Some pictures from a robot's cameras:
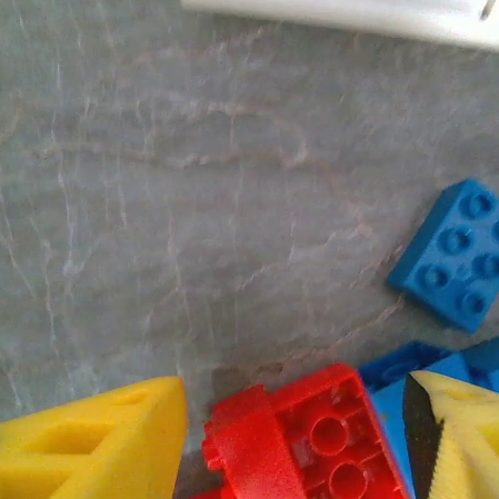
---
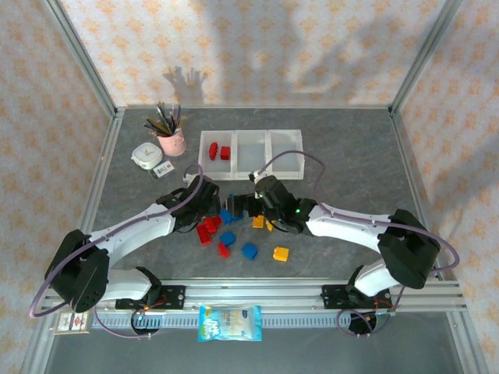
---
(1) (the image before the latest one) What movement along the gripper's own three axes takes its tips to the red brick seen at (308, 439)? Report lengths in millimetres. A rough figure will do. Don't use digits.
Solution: right: six millimetres, down: forty-eight millimetres, forward: twenty-eight millimetres
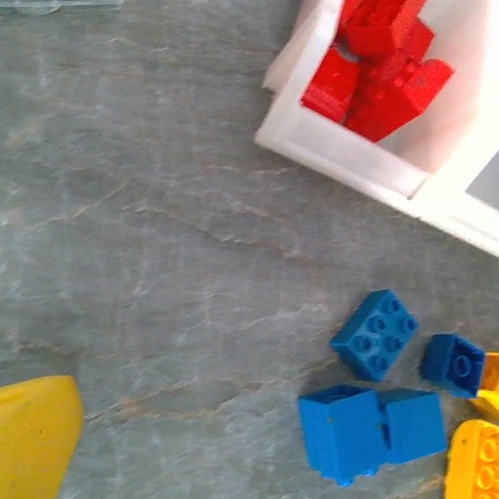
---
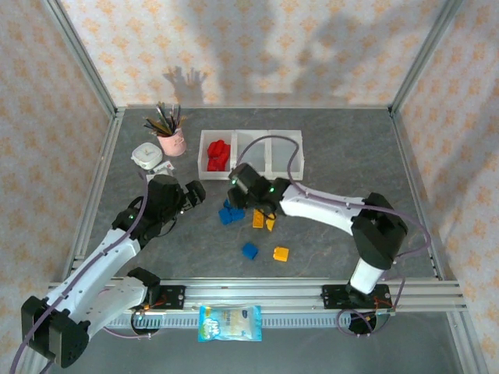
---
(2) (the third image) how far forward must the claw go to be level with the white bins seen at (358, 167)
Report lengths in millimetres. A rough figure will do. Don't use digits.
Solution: one hundred eighty-one millimetres
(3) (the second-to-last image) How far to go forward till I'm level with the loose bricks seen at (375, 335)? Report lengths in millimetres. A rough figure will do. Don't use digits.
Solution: one hundred forty millimetres
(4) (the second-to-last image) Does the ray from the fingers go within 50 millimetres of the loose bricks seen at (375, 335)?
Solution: no
